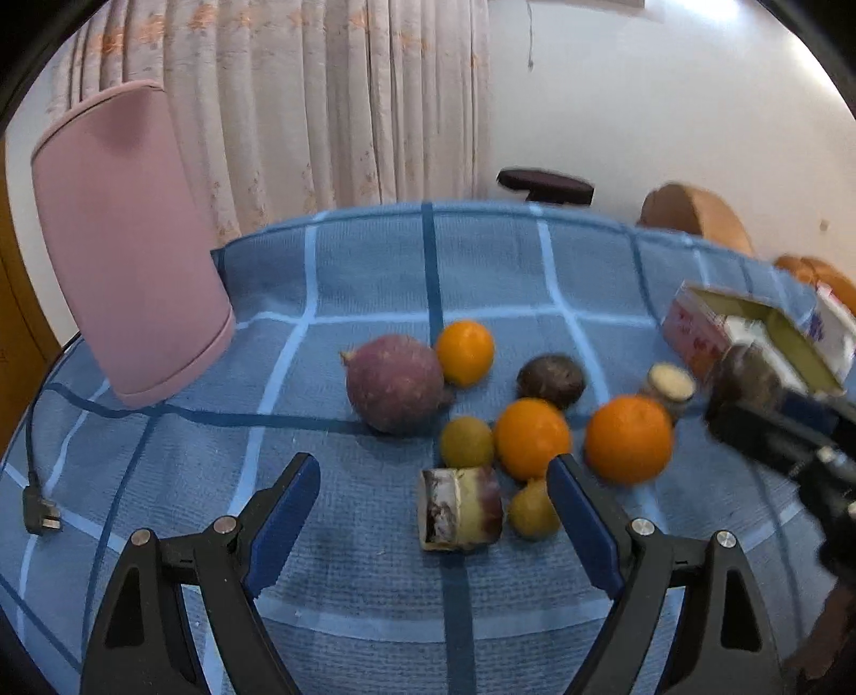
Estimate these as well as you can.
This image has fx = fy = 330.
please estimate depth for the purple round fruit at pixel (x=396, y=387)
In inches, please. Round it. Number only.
6
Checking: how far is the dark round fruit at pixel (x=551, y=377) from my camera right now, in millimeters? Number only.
169
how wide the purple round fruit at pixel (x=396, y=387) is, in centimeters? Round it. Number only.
5
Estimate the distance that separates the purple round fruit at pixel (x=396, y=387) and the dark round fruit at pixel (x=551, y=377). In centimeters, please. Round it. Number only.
8
